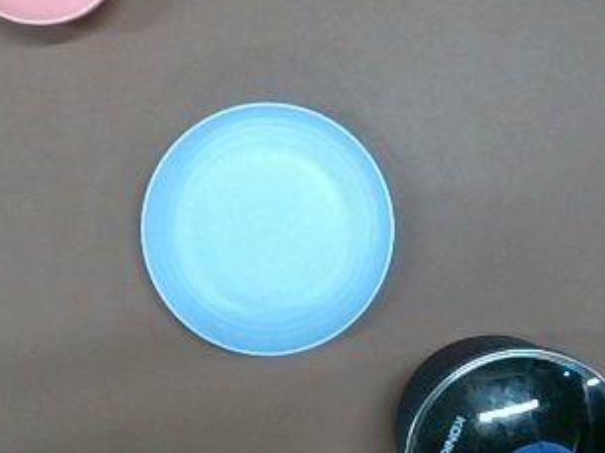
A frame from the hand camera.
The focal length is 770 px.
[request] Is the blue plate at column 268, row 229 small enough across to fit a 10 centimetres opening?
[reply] nope
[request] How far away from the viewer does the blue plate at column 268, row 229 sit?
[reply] The camera is 62.6 centimetres from the blue plate at column 268, row 229.
